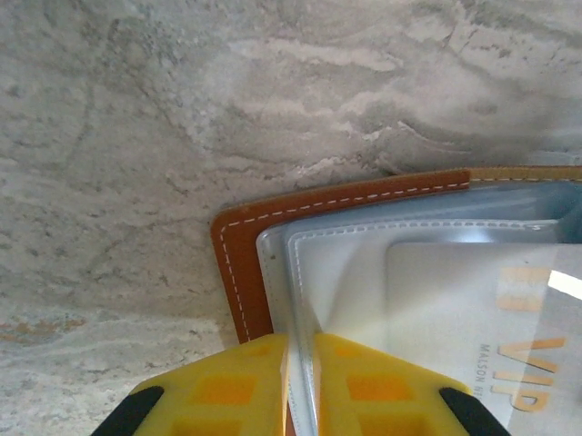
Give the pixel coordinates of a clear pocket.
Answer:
(336, 272)

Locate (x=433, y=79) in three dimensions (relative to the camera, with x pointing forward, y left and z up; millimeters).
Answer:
(76, -29, 30)

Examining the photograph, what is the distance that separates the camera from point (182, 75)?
6.0 centimetres

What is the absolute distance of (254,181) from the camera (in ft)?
0.24

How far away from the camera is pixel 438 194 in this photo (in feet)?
0.27

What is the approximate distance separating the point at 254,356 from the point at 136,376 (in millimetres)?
36

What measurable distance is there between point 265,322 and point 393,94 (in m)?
0.06

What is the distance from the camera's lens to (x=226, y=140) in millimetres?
68

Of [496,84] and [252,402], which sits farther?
[496,84]

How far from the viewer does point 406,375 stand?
2.63 inches

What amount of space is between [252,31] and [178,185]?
3.1 cm

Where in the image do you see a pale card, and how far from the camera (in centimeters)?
(473, 309), 9.0 centimeters

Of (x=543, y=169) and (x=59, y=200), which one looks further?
(x=543, y=169)

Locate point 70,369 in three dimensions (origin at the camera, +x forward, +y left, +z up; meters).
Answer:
(0.082, 0.052, -0.035)

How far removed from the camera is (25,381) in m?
0.08

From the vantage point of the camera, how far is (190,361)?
9.3cm

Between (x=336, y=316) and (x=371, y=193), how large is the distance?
3.2cm

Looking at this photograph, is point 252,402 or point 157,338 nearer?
point 252,402

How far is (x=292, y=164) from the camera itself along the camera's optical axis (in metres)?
0.07
